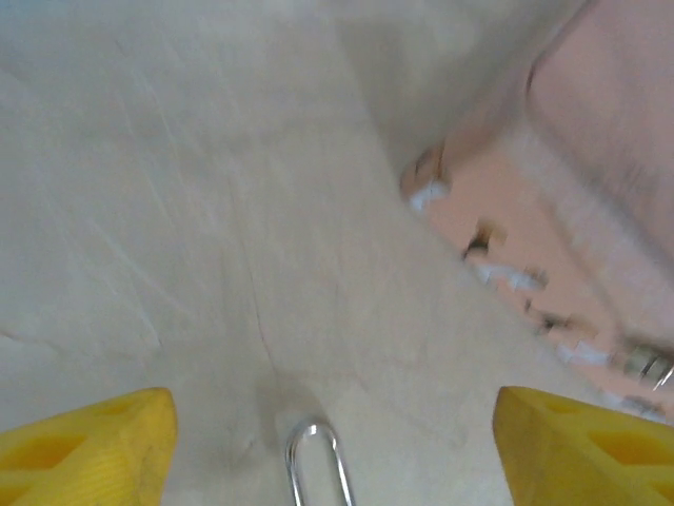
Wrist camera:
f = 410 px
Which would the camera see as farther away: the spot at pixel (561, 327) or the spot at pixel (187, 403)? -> the spot at pixel (561, 327)
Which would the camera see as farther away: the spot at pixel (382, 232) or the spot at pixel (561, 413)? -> the spot at pixel (382, 232)
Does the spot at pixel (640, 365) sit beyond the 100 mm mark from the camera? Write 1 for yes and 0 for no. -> 1
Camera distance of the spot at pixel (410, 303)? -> 193 mm
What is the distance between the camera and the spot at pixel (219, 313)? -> 170 mm
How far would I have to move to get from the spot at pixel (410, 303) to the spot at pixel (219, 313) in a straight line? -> 86 mm
